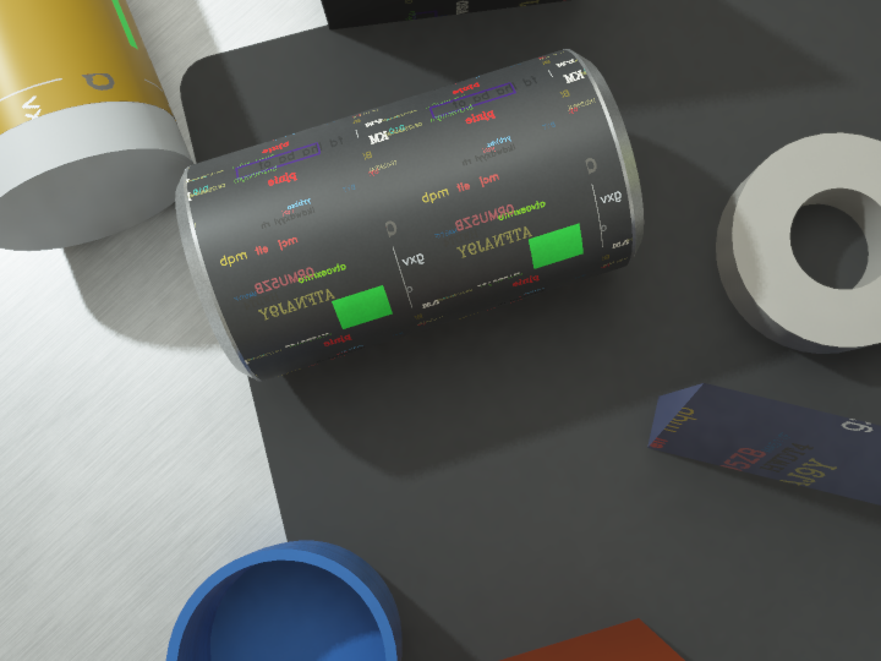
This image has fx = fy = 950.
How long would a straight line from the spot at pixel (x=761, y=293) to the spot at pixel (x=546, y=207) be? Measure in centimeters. 8.3 cm
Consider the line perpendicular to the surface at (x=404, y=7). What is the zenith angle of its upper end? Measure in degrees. 90°
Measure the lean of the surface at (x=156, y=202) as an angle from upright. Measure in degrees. 0°
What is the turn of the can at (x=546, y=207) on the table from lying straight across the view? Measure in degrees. 18°
